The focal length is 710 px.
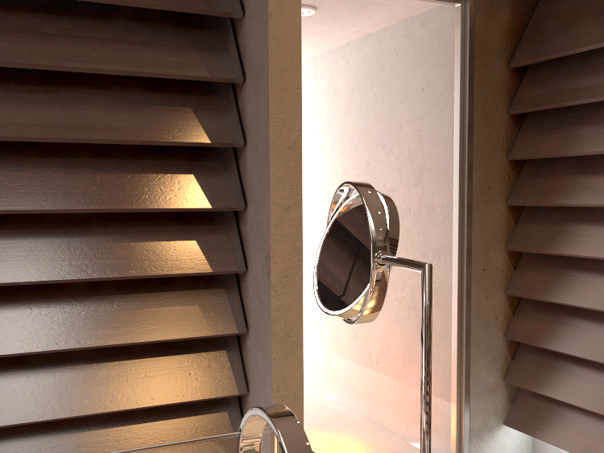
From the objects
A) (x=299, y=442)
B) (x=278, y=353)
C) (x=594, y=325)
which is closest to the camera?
(x=299, y=442)

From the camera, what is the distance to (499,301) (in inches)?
118

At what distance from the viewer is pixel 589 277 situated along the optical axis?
266 centimetres

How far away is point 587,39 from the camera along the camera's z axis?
261 cm

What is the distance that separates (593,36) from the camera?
259 cm

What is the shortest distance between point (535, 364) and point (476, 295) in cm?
37

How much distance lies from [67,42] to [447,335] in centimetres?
183

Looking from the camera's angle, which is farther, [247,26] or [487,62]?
[487,62]

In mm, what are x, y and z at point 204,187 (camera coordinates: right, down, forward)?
(-288, -114, 2130)

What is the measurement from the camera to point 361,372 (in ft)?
9.06

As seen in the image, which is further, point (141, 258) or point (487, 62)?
point (487, 62)

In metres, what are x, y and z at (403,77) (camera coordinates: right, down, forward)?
(0.40, -0.58, 2.80)

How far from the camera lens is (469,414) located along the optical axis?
2.96 m

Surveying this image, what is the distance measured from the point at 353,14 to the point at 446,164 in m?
0.70

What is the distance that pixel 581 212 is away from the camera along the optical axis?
2734 millimetres

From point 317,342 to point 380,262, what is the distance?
6.21 feet

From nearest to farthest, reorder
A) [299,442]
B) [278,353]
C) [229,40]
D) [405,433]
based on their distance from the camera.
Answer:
[299,442]
[278,353]
[229,40]
[405,433]

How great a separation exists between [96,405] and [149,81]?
943mm

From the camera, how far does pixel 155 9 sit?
2136 millimetres

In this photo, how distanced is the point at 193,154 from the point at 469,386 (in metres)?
1.57

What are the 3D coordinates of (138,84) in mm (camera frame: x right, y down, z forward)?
(-476, -411, 2099)

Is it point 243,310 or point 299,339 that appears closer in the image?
point 299,339

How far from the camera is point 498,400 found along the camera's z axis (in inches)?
119
